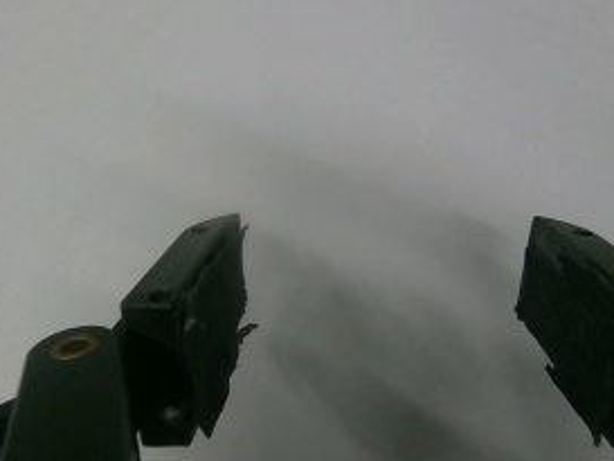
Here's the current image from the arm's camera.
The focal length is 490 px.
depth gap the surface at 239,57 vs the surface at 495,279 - 1.3 inches.
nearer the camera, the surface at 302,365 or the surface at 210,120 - The surface at 302,365.
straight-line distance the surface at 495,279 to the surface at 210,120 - 3.7 inches.
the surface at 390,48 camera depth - 6.3 inches.
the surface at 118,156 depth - 5.7 inches.
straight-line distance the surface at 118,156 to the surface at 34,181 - 0.9 inches.
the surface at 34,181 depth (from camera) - 5.6 inches.
